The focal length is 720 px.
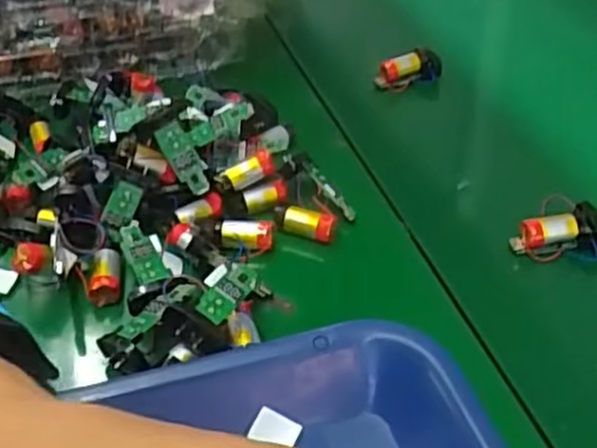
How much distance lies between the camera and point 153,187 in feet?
1.367

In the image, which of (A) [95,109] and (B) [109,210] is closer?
(B) [109,210]

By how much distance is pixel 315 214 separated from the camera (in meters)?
0.417

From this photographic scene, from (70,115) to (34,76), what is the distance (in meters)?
0.055

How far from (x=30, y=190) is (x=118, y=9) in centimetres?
14.9

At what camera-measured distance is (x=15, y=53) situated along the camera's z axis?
0.493 m

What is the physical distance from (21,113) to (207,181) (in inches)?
6.78

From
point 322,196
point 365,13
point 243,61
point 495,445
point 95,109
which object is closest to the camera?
point 495,445

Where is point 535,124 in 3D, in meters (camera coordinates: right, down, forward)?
(0.335, -0.140, 1.011)

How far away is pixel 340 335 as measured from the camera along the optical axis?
0.326 meters

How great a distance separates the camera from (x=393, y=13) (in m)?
0.800

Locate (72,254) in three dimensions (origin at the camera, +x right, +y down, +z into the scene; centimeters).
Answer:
(-11.7, 1.6, 37.7)

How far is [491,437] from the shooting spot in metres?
0.287

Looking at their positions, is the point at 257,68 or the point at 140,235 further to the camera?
the point at 257,68

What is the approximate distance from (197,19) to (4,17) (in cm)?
12.7

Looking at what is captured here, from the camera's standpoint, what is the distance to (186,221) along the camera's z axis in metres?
0.422

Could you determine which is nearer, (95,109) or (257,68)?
(95,109)

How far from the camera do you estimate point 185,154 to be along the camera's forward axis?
39.8cm

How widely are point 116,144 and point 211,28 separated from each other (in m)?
0.147

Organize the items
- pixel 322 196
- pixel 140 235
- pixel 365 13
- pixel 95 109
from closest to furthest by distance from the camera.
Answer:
1. pixel 140 235
2. pixel 322 196
3. pixel 95 109
4. pixel 365 13

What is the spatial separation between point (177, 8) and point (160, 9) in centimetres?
1.2

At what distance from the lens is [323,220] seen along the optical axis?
16.19 inches

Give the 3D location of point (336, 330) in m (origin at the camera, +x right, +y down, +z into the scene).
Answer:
(0.017, 0.048, 0.325)
